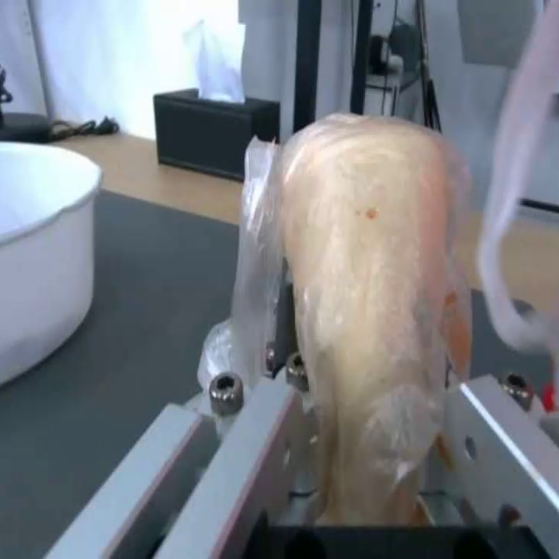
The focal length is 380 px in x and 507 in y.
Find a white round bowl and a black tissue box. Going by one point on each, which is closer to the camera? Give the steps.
White round bowl: pixel (15, 203), depth ≈ 38.6 cm
Black tissue box: pixel (204, 134), depth ≈ 67.0 cm
Comparison: 38.6 < 67.0
Answer: white round bowl
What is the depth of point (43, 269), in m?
0.28
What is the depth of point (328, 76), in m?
1.24
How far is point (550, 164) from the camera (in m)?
2.48
